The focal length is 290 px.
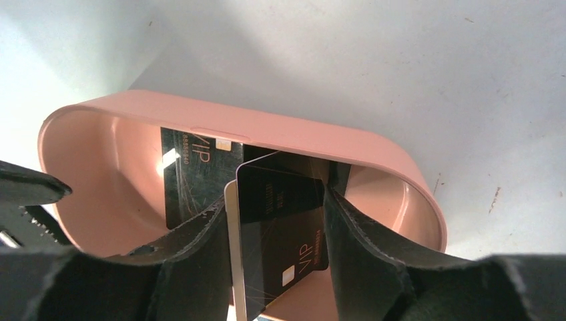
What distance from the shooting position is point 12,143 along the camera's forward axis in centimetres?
20.1

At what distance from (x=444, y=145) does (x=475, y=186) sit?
0.092 feet

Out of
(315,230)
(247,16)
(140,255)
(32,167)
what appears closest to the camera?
(140,255)

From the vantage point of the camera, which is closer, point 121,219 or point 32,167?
point 121,219

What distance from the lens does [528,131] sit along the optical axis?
0.128 metres

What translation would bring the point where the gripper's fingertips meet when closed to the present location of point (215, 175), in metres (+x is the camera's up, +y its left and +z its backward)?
(0.009, 0.037, -0.010)

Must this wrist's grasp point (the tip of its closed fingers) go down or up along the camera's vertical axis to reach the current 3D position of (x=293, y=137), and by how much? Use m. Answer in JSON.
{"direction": "up", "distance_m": 0.026}

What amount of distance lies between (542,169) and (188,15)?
0.183m

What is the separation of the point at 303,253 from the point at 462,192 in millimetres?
87

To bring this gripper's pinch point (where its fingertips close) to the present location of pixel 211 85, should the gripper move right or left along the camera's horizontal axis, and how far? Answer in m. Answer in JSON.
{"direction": "left", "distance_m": 0.037}

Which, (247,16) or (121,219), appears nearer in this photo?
(247,16)

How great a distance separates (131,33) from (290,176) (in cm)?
11.2

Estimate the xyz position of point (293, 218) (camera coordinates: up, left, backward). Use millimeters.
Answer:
(-27, -4, -137)

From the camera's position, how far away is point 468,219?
0.151 m

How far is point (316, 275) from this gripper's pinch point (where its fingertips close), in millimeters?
62

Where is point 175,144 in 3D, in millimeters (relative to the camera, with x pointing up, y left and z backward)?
(9, 61, -158)

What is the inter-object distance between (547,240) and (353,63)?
5.33 inches

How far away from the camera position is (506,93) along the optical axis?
12.3cm

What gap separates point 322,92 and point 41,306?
0.128 metres

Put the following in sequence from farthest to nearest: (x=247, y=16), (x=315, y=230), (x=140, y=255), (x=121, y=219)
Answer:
(x=121, y=219), (x=315, y=230), (x=247, y=16), (x=140, y=255)

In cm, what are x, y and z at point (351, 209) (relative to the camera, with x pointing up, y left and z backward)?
(-1.9, -2.5, -11.0)

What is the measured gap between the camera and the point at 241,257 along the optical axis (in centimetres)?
11.8

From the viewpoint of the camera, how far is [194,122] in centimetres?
11.8

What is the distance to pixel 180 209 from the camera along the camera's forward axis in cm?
17.7

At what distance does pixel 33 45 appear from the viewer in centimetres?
16.4

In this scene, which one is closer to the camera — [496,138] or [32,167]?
[496,138]

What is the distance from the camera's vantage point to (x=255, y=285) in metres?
0.131
